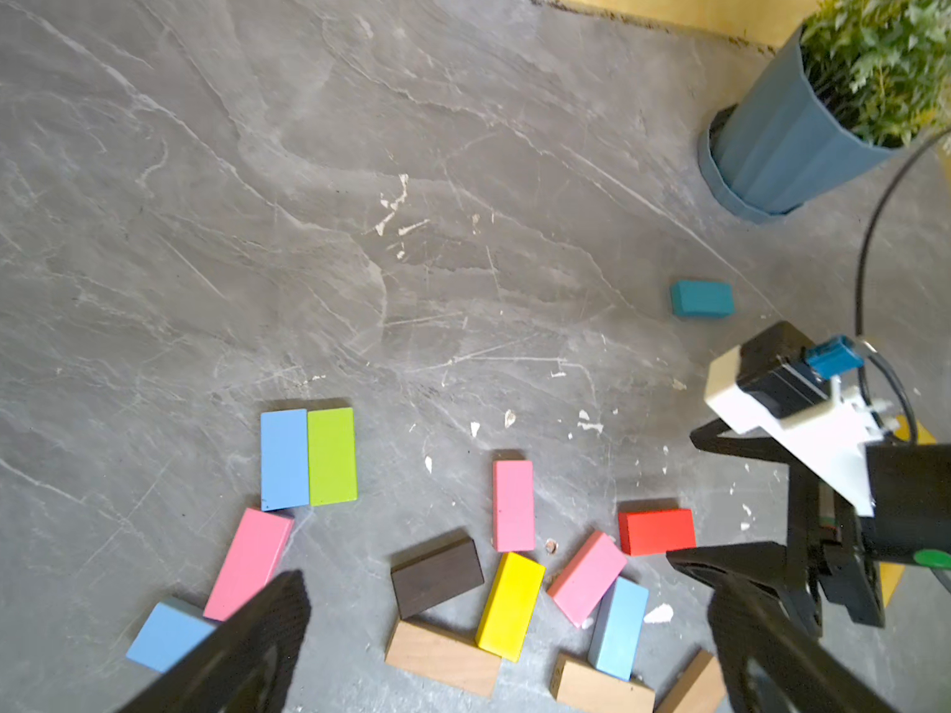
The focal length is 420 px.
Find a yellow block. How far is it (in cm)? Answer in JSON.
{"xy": [508, 612], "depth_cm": 29.2}
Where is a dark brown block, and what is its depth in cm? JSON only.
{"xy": [433, 578], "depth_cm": 28.6}
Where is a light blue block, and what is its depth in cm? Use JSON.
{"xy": [624, 604], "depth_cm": 31.5}
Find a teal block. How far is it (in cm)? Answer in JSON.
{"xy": [699, 299], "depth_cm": 40.1}
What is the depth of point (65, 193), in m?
0.296
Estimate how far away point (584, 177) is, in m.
0.419
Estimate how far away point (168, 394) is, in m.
0.283
